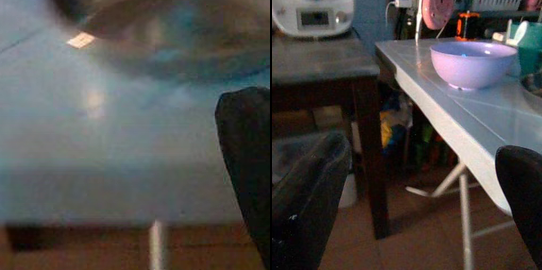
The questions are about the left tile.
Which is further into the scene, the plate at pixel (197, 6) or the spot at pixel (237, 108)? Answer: The plate at pixel (197, 6).
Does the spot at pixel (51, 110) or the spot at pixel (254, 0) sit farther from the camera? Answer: That's the spot at pixel (254, 0).
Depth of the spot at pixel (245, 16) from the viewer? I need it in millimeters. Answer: Depth: 271mm.
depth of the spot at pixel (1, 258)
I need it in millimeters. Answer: It's about 943mm away.
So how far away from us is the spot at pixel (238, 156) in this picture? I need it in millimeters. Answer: Looks like 98mm.
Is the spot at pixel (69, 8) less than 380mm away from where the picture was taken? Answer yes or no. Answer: yes
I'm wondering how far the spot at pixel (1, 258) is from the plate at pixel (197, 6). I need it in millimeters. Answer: Somewhere around 819mm.
